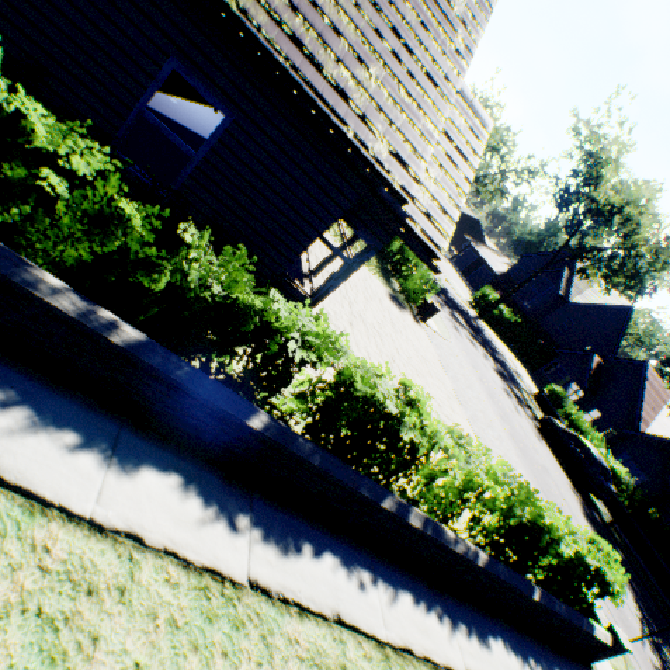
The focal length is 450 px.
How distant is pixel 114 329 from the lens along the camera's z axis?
13.8 ft

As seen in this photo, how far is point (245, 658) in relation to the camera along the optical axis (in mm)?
3995

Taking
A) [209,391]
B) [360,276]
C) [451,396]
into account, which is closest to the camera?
[209,391]

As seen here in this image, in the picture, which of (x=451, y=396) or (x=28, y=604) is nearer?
(x=28, y=604)

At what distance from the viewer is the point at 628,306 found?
163 ft

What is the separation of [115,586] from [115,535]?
404 millimetres

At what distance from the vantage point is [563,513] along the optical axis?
701 inches

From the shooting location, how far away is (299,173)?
6487 millimetres

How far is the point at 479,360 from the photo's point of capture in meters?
26.5

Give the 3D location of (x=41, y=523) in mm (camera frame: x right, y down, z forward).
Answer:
(-2307, 1476, 3316)

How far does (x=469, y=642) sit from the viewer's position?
7.06 metres

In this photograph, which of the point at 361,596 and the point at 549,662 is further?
the point at 549,662

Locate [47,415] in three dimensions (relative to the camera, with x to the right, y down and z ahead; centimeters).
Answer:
(-266, 74, 390)

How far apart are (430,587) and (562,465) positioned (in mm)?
20655

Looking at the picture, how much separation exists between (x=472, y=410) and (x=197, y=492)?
46.0ft

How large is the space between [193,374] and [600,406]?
43.4 m

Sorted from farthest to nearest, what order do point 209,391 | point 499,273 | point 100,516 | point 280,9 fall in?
point 499,273 > point 280,9 > point 209,391 > point 100,516

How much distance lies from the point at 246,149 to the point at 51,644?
228 inches

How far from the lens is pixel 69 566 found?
3293 mm

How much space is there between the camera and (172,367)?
14.9ft

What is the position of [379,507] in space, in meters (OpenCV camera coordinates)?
(0.58, 2.35, 6.23)

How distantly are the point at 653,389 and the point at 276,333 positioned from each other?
1731 inches

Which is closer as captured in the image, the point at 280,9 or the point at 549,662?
the point at 280,9
